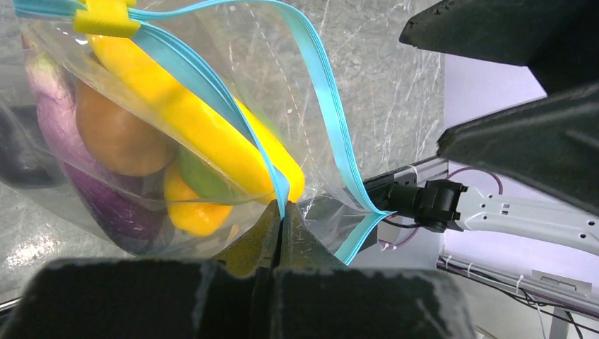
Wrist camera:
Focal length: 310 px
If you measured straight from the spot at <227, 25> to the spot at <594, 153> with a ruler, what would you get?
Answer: about 34.4 cm
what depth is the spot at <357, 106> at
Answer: about 52.3 cm
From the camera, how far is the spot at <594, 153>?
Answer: about 9.9 cm
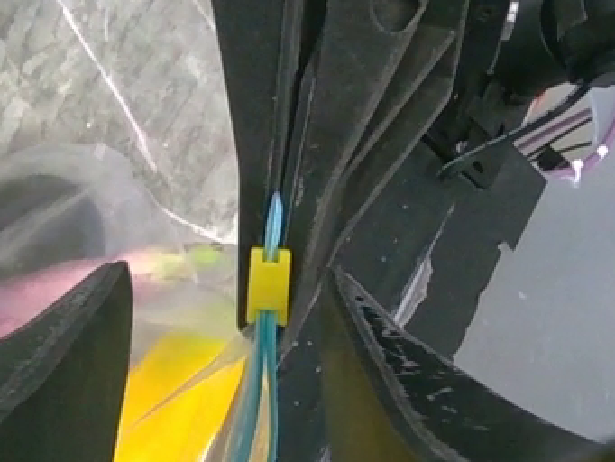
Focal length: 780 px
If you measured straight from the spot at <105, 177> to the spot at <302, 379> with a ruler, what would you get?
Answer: about 16.1 cm
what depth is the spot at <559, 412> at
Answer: about 55.5 cm
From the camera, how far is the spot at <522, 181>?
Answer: about 56.7 cm
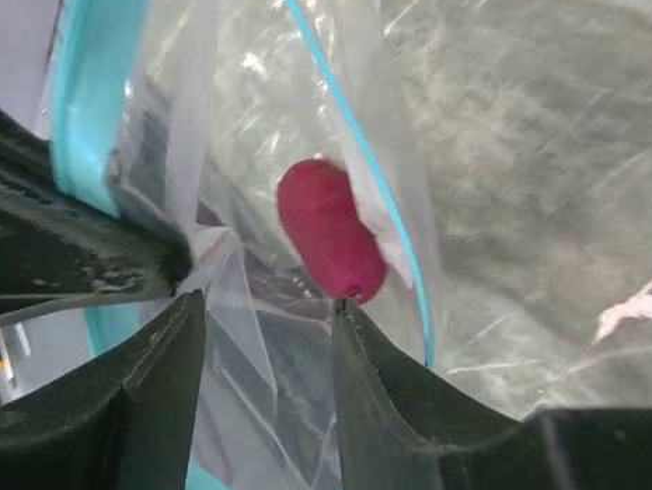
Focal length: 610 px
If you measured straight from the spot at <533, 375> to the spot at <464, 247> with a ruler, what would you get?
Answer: about 7.0 cm
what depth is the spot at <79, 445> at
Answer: about 6.2 cm
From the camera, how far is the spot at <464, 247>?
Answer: about 31.7 cm
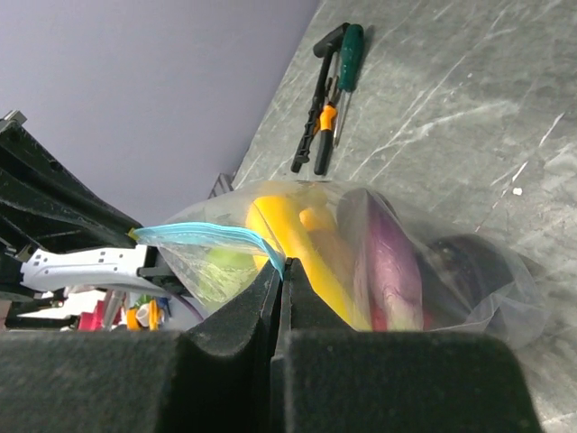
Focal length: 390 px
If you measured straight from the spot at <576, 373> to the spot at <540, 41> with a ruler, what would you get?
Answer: about 24.2 cm
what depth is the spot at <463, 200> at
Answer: about 31.7 cm
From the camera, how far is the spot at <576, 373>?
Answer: about 22.2 cm
